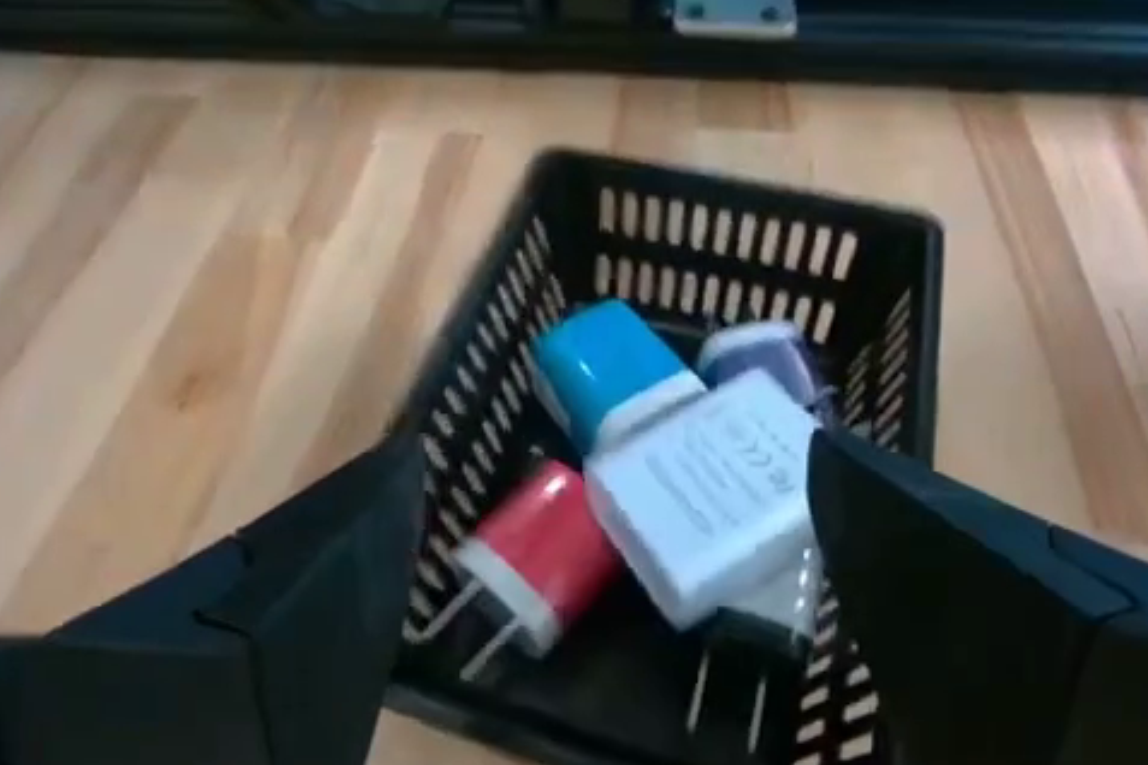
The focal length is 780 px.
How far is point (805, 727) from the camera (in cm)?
16.0
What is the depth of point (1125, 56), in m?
0.310
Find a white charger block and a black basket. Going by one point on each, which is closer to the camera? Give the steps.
White charger block: at (720, 503), depth ≈ 16.7 cm
Black basket: at (889, 275), depth ≈ 21.6 cm
Compare the depths: 16.7 < 21.6
Closer to the camera: white charger block
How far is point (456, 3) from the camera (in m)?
0.355
